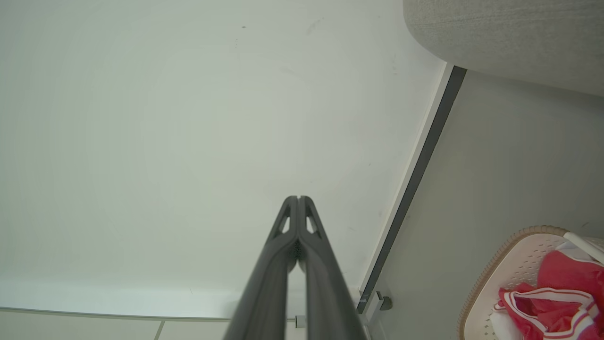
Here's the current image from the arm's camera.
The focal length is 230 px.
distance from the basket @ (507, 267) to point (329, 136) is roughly 50.2 cm
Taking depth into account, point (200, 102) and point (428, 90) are 62.7 cm apart.
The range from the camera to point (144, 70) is 56.5 cm.
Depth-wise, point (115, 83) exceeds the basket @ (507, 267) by 21.1 cm.
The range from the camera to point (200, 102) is 61.7 cm.
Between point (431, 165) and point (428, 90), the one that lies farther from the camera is point (431, 165).
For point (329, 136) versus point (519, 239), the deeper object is point (329, 136).
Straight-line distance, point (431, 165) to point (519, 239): 45.3 cm.
